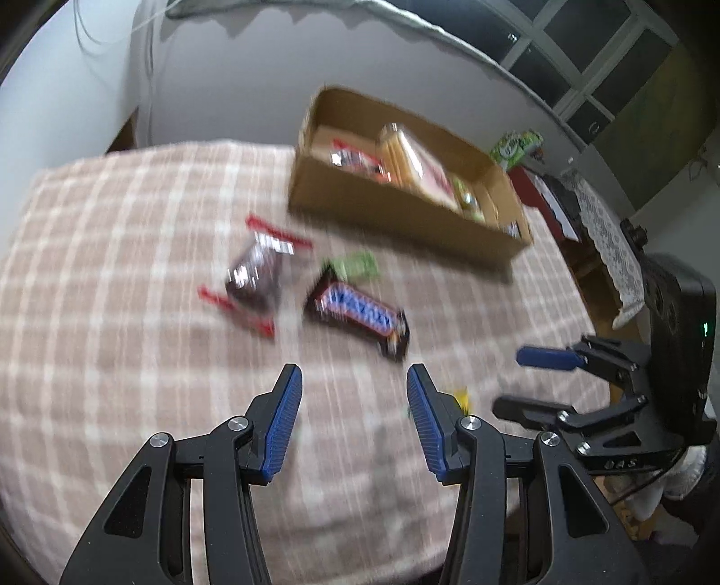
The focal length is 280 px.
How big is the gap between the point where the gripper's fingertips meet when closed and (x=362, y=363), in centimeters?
6.3

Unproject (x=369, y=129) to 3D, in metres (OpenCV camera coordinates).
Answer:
(0.019, -0.214, 0.303)

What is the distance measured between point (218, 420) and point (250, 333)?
61 millimetres

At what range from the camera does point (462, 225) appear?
22.8 cm

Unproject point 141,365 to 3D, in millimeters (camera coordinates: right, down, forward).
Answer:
(-136, 42, 134)

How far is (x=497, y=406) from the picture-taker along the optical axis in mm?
145

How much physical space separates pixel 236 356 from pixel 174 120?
690mm

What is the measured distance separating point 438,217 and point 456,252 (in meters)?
0.064

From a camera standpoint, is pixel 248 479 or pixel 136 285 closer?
pixel 248 479

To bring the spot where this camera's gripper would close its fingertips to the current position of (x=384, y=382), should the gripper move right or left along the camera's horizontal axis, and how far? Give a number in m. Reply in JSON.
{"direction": "right", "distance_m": 0.021}

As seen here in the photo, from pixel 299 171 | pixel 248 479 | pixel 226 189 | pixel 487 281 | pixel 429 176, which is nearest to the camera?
pixel 248 479

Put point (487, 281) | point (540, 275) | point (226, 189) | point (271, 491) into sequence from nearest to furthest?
point (271, 491), point (226, 189), point (487, 281), point (540, 275)

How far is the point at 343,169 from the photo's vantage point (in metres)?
0.183

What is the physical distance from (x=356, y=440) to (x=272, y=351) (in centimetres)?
8.0

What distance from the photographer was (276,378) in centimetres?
16.7

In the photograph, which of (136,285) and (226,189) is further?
(226,189)

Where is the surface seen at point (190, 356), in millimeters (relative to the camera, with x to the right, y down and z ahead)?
(-104, 36, 151)

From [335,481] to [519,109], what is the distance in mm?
1036

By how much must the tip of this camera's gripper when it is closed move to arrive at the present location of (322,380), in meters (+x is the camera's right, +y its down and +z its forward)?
(-0.021, 0.018, 0.046)

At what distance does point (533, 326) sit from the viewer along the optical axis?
11.33 inches

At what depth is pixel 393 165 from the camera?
247 mm

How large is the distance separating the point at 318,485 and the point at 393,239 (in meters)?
0.216

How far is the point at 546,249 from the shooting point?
39.6cm

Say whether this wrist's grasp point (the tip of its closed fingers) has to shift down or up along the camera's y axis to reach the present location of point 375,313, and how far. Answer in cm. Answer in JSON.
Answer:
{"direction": "up", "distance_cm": 2.5}

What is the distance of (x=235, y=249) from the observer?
0.639 ft

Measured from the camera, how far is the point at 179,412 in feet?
0.434
